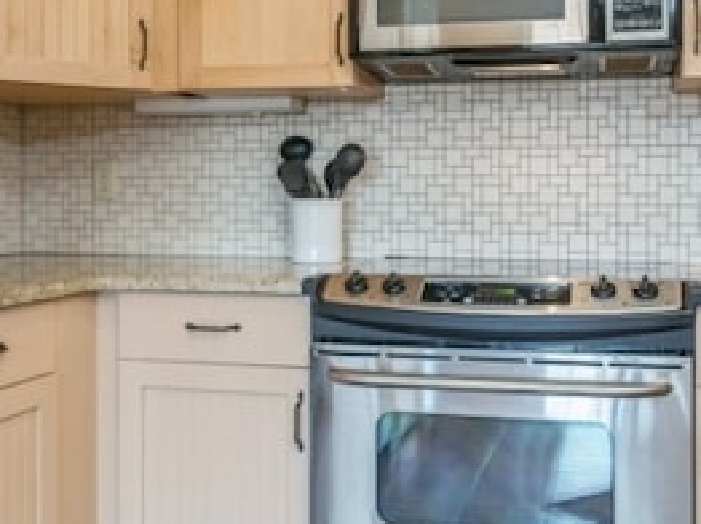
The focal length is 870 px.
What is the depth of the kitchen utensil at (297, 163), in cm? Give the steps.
Endpoints: (289, 135), (303, 199)
True size ≈ 17.4 cm
Size in the image = √((303 − 289)² + (199 − 135)²) = 66 px
Depth = focal length × true size / size in the image = 870 × 17.4 / 66 = 229.4 cm
